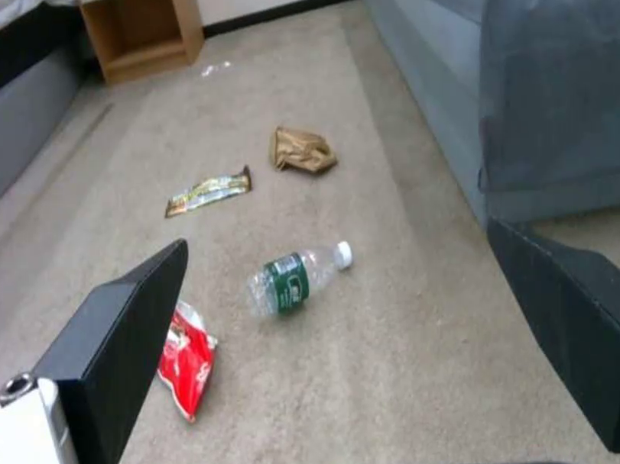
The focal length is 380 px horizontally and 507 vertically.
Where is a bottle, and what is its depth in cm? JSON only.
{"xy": [294, 281], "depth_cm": 56.6}
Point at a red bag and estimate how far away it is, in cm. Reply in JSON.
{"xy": [184, 357], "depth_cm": 52.4}
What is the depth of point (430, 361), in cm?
49.7
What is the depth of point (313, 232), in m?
0.722
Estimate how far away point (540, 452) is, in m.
0.402
